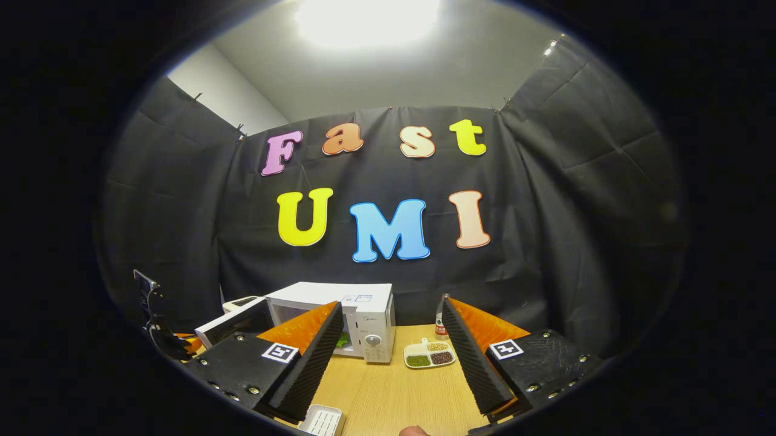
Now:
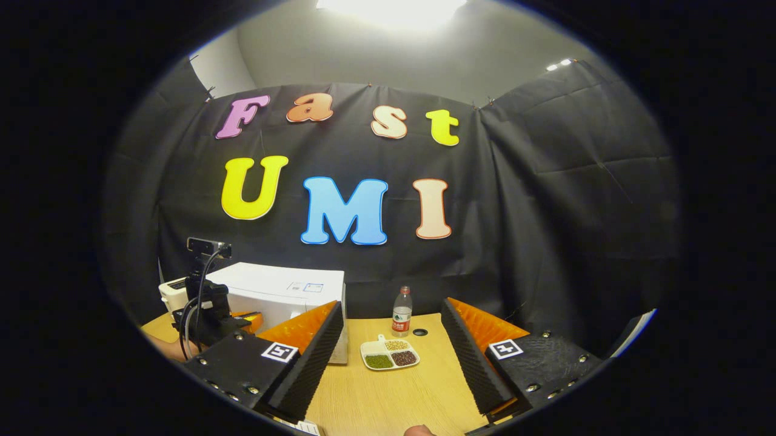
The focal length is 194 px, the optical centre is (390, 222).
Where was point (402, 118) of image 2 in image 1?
[428, 136]
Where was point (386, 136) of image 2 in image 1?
[416, 156]
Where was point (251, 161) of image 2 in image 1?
[300, 194]
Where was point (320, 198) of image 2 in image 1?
[366, 222]
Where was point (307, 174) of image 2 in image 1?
[351, 202]
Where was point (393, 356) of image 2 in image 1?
[432, 356]
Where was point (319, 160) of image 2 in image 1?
[360, 187]
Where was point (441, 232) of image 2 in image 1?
[480, 240]
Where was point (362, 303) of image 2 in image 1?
[411, 311]
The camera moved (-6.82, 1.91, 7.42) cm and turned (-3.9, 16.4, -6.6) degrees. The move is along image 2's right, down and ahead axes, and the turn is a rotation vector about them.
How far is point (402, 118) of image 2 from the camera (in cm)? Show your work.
In image 1: (428, 136)
Lens distortion: too large to triangulate
Depth by eye ~ 88.3 cm
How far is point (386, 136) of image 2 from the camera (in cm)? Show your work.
In image 1: (416, 156)
Lens distortion: too large to triangulate
Depth by eye ~ 84.7 cm
